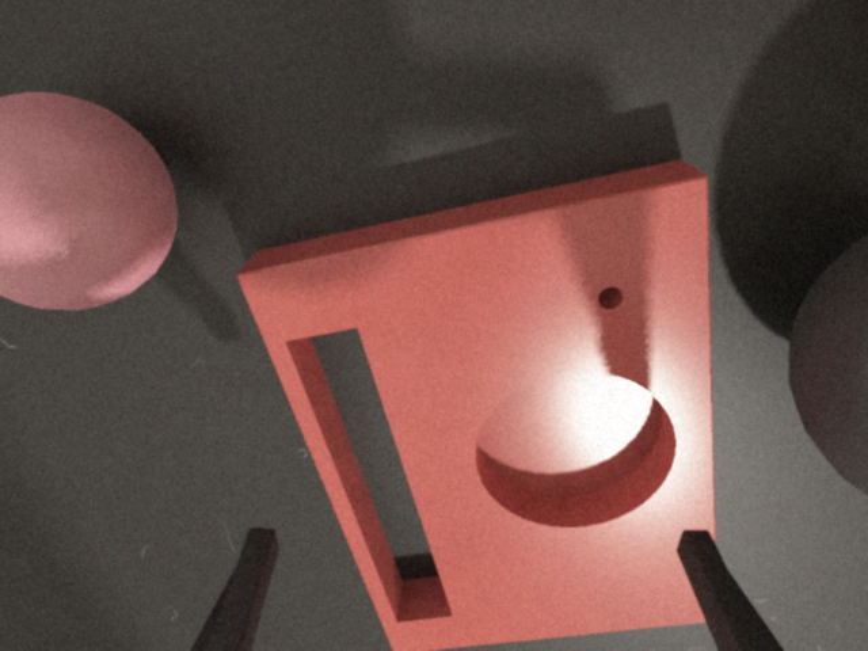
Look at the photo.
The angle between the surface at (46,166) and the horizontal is 48°.
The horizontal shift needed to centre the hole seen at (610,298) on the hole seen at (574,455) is 4.5 cm.
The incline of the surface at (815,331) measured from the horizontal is 83°.
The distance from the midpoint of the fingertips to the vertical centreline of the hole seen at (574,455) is 2.5 cm.
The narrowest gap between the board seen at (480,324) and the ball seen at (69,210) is 1.5 cm.
